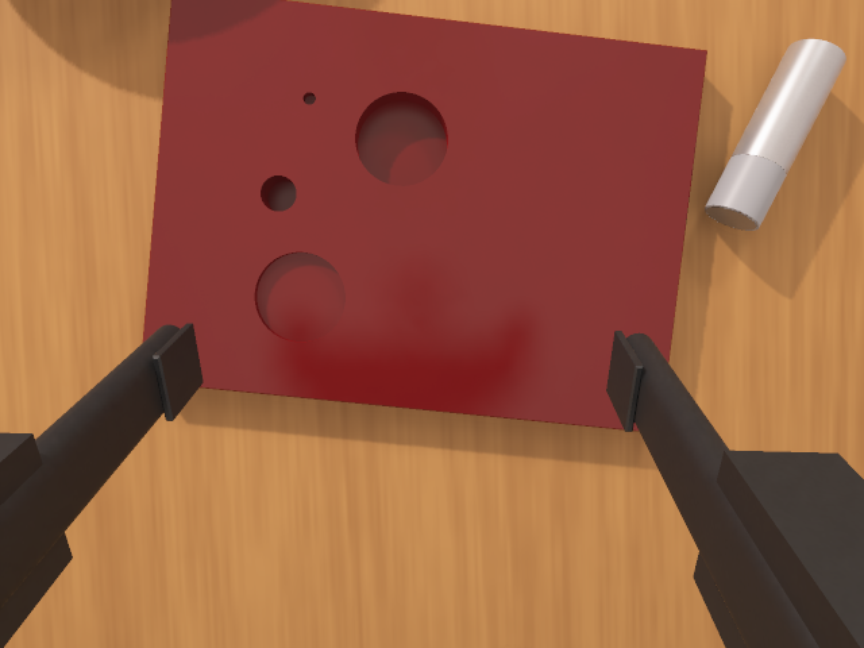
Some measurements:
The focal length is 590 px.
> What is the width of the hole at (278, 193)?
1.4cm.
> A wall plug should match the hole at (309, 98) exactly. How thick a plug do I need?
0.5cm.
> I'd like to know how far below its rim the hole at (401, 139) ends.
1.0cm.
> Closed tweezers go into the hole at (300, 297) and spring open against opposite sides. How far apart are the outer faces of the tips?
3.4cm.
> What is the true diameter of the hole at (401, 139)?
3.5cm.
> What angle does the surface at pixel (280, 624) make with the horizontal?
0 deg.
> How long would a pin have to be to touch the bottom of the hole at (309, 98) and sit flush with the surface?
0.4cm.
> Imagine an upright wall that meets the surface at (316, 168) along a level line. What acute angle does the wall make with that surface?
90 deg.
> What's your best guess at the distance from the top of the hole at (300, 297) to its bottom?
0.3cm.
